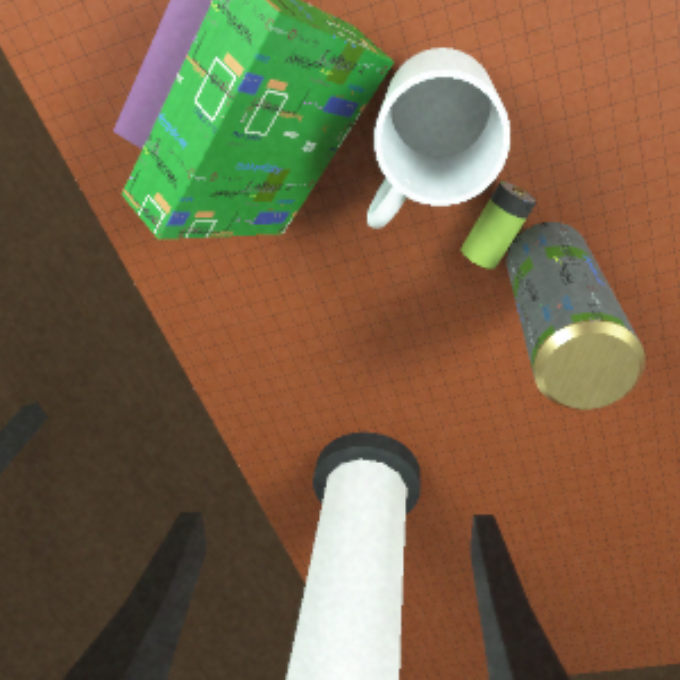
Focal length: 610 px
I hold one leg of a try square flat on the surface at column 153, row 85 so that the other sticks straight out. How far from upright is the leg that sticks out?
roughly 0°
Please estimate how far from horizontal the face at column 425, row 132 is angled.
roughly 0°
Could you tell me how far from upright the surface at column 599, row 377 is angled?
roughly 90°
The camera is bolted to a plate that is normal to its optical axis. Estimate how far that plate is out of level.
roughly 34°
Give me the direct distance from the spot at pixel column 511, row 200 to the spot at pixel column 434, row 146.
roughly 5.8 cm
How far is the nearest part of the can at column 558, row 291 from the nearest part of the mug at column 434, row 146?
roughly 6.3 cm
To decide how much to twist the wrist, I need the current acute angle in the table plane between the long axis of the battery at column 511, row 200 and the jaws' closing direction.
roughly 66°
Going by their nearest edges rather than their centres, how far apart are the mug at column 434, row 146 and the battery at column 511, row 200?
roughly 2.5 cm
